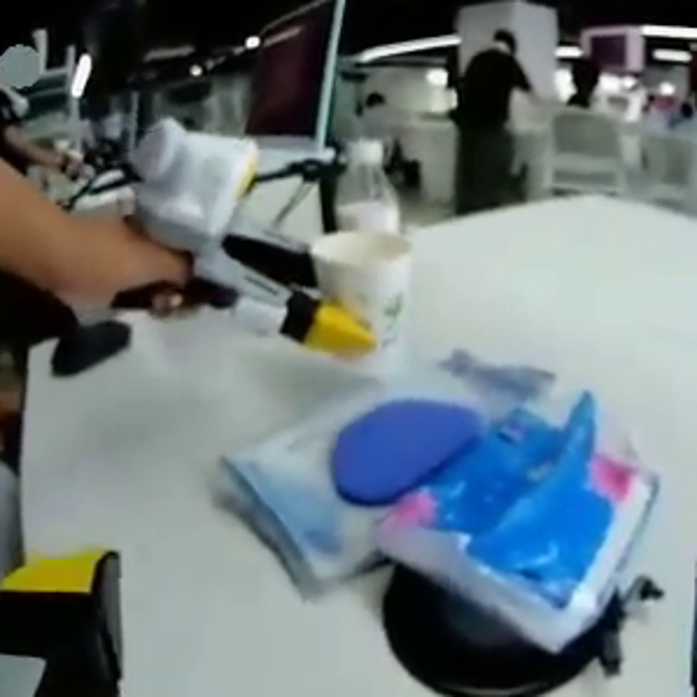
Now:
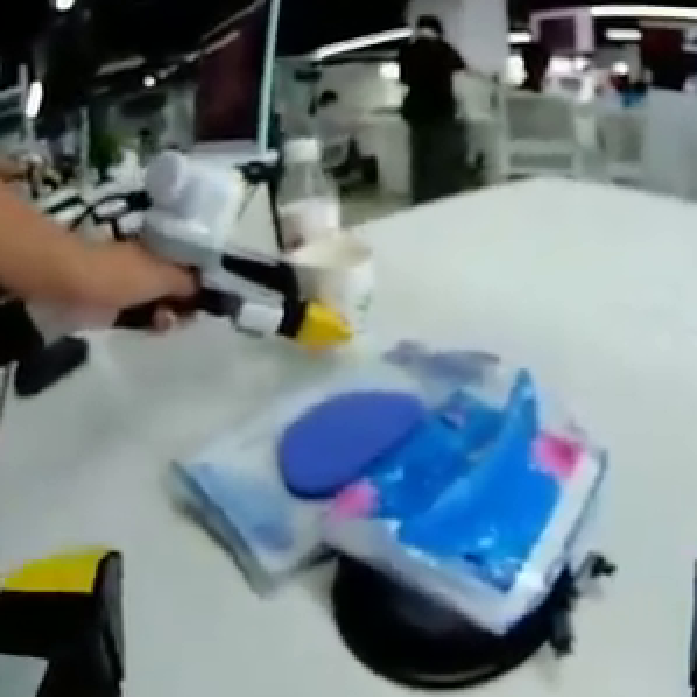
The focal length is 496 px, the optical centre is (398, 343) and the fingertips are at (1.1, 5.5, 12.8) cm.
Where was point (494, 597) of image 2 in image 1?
[551, 614]
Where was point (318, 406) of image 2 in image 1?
[372, 412]
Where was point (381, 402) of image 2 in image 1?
[438, 412]
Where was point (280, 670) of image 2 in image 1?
[324, 676]
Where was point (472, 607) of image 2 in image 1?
[528, 623]
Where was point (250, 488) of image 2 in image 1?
[300, 490]
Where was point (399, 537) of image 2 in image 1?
[464, 550]
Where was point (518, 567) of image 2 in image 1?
[574, 586]
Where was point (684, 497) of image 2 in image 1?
out of view
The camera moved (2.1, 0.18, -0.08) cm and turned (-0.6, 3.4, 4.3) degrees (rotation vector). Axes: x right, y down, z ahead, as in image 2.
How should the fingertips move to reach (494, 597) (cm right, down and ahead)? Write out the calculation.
Same point in image 1: (551, 614)
Lens distortion: too large to triangulate
Depth by eye ≈ 17.3 cm
Right of the camera ≈ 3.7 cm
Down from the camera ≈ 9.9 cm
From the fingertips = (right, down, depth) − fingertips = (3.7, 9.9, 17.3) − (1.1, 5.5, 12.8) = (2.6, 4.4, 4.5) cm
Between the fingers? no
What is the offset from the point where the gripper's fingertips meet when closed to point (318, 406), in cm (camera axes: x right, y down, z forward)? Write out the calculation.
Same point in image 1: (372, 412)
Lens distortion: small
With the camera's turn undone = (372, 412) rotated by (0.6, -3.4, -4.3) degrees = (348, 410)
Disparity in x = 348 − 318 = 30 px
Pixels from centre = 348 − 398 = -50 px
Depth = (focal length × move right − pixels from centre × move ahead) ÷ disparity = (496 × 2.1 − (-50) × (-0.08)) ÷ 30 = (1041.6 − 4) ÷ 30 = 1037.6 ÷ 30 = 34.6 cm
Right of the camera = (x − centre x) × depth ÷ focal length = (318 − 398) × 34.6 ÷ 496 = -5.6 cm
Down from the camera = (y − centre y) × depth ÷ focal length = (406 − 343) × 34.6 ÷ 496 = 4.4 cm
From the fingertips = (right, down, depth) − fingertips = (-5.6, 4.4, 34.6) − (1.1, 5.5, 12.8) = (-6.7, -1.1, 21.8) cm
Between the fingers? no
